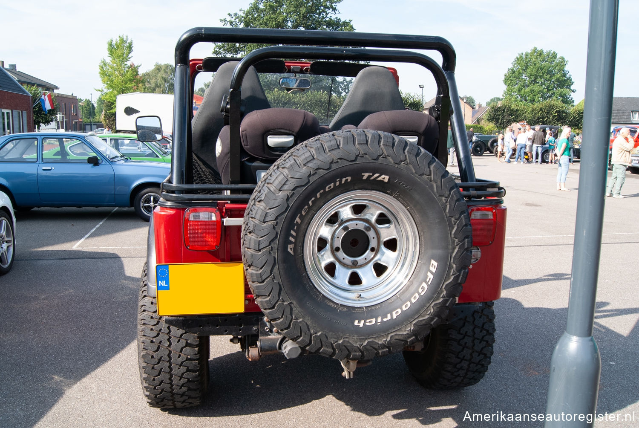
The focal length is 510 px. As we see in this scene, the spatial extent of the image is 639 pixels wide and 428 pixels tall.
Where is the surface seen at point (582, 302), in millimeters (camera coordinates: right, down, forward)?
(1076, 364, 2070)

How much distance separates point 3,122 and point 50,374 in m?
33.2

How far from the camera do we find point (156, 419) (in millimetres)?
2881

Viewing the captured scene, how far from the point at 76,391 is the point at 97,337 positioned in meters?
0.90

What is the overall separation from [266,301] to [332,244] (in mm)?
410

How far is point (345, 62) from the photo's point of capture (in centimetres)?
438

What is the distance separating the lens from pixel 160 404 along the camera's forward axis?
2832 mm

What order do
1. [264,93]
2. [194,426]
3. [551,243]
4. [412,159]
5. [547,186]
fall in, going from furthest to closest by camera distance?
[547,186]
[551,243]
[264,93]
[194,426]
[412,159]

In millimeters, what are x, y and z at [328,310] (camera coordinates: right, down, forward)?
(41, 429, 2248)

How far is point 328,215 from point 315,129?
761 millimetres

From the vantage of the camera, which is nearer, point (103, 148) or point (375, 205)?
point (375, 205)

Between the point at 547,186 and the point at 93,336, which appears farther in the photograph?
the point at 547,186

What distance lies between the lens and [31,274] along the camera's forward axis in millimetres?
5801

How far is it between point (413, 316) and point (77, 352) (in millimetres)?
2700

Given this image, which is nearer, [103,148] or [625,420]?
[625,420]

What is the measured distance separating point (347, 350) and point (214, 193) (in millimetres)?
1436

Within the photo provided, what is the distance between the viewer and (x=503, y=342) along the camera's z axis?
13.3 feet

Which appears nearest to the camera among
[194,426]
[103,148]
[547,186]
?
[194,426]

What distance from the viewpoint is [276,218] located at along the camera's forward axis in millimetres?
2137

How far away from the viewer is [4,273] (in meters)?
5.75

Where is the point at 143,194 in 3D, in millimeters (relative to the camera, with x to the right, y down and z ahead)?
(-3214, -355, 9242)

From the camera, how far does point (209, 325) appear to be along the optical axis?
2.53m

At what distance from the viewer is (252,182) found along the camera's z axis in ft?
9.84
